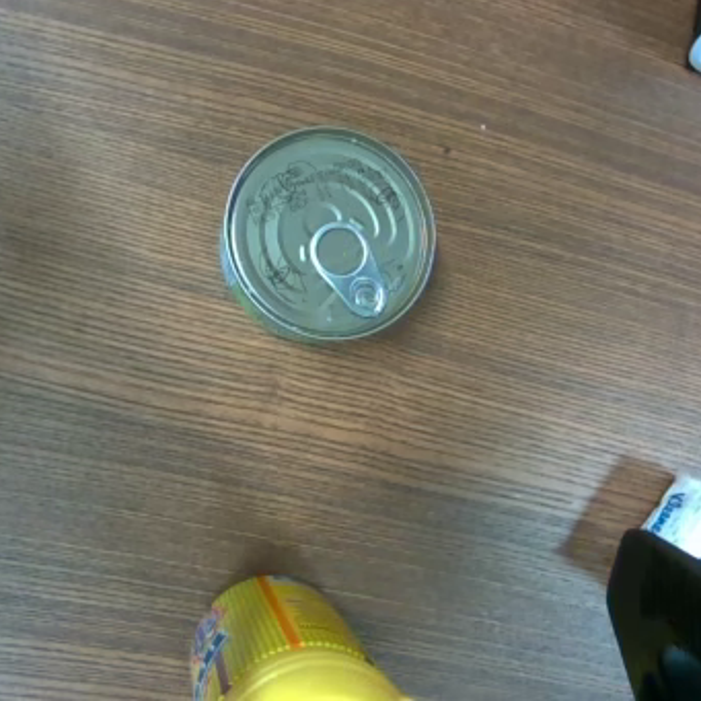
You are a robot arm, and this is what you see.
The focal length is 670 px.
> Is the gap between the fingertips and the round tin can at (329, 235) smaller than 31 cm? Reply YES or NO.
YES.
